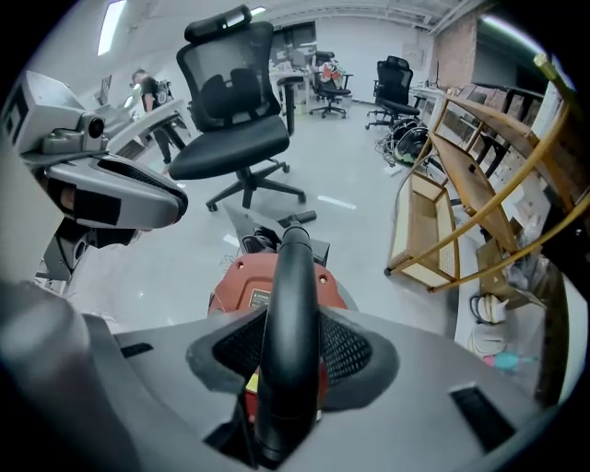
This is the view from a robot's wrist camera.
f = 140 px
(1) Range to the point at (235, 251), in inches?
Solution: 27.6 in
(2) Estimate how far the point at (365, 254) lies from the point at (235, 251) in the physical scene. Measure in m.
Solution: 0.656 m
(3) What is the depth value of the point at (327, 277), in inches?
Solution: 6.9 in
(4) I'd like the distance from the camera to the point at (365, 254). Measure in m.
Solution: 0.625 m
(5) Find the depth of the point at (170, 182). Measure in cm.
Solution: 9.6 cm
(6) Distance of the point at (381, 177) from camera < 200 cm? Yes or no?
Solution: yes
